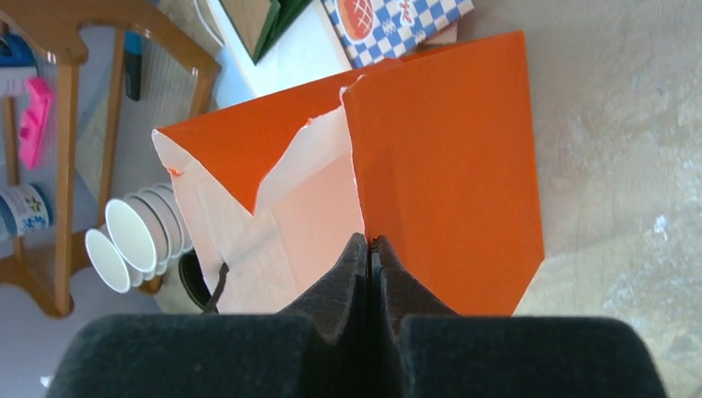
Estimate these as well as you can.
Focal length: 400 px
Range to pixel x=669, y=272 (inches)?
12.5 inches, roughly.

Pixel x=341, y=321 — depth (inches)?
Roughly 2.9 inches from the viewpoint.

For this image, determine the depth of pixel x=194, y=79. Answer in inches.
I'd estimate 21.6 inches.

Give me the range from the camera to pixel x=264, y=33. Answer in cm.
Maybe 40.9 centimetres.

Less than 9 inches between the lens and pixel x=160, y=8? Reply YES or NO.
NO

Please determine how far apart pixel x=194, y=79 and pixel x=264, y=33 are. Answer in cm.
Estimated: 18.4 centimetres.

